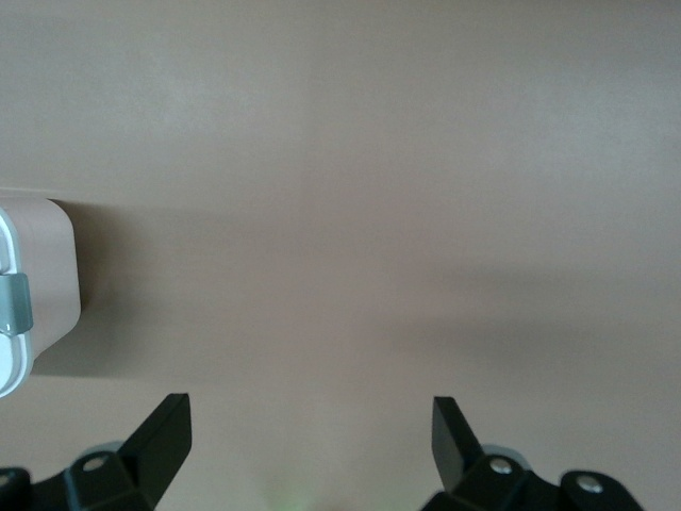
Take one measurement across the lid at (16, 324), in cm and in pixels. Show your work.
True span ≈ 17.6 cm
Opposite edges: (16, 232), (16, 388)
Span in the image = 388 − 232 = 156 px
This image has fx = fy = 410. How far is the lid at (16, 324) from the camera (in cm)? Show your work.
Distance = focal length × true span ÷ span in the image = 410 × 17.6 ÷ 156 = 46.3 cm
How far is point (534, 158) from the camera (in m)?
0.537
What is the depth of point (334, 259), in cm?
56.7
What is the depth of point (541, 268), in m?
0.568
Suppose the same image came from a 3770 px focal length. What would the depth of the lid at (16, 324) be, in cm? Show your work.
Distance = focal length × true span ÷ span in the image = 3770 × 17.6 ÷ 156 = 425.3 cm
